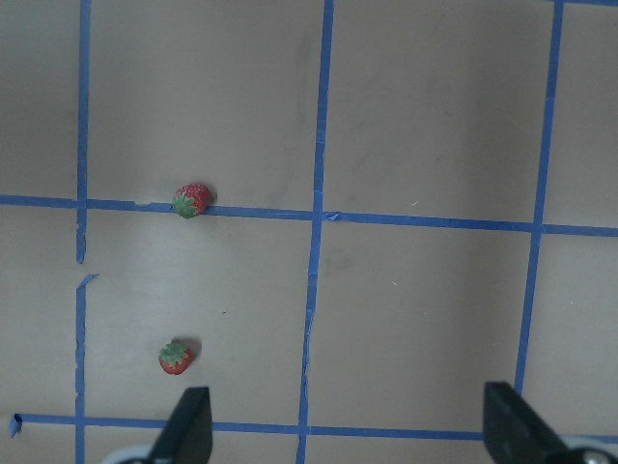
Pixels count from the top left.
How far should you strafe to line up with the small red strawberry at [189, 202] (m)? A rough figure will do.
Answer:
It's 0.13 metres left.
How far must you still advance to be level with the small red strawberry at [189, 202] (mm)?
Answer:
The small red strawberry at [189, 202] is 280 millimetres ahead.
